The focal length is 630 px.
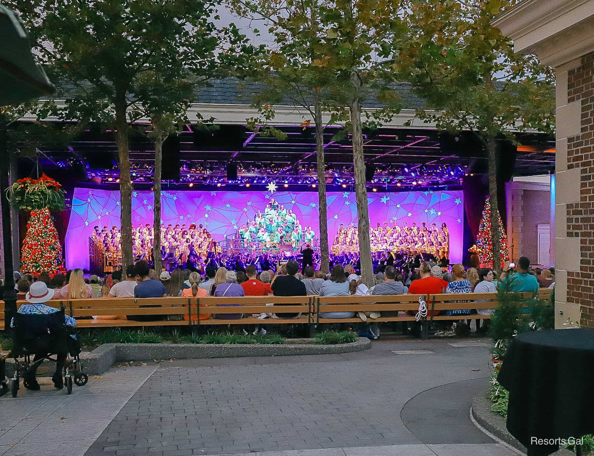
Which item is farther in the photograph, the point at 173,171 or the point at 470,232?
the point at 470,232

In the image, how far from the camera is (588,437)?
482 cm

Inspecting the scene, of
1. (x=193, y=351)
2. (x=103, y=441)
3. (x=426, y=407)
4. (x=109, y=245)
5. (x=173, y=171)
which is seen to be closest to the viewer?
(x=103, y=441)

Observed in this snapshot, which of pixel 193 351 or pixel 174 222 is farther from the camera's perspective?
pixel 174 222

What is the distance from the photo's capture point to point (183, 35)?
40.1ft

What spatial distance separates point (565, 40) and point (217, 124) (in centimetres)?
1232

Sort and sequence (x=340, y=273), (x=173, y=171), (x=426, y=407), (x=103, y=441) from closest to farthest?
1. (x=103, y=441)
2. (x=426, y=407)
3. (x=340, y=273)
4. (x=173, y=171)

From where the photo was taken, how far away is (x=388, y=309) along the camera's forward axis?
11.2 metres

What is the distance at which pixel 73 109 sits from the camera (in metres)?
12.4

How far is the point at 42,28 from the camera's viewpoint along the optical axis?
11789 millimetres

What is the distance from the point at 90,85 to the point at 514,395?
53.9 feet

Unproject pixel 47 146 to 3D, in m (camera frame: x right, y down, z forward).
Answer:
(-7.53, -2.45, 19.11)

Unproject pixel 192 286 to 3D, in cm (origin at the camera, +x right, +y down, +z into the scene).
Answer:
(-184, 103, 1112)

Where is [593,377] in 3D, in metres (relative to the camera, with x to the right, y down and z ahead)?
(1.77, 0.89, 3.77)

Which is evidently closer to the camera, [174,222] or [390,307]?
[390,307]

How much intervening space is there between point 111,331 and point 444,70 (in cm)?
831

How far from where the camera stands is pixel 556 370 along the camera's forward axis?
3.85 meters

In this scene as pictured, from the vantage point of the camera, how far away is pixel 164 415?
6469mm

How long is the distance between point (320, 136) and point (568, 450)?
12728 mm

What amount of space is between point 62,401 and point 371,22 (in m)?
7.36

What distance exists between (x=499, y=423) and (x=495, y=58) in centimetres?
782

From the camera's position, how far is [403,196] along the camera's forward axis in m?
29.8

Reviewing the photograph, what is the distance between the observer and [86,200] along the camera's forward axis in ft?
87.9
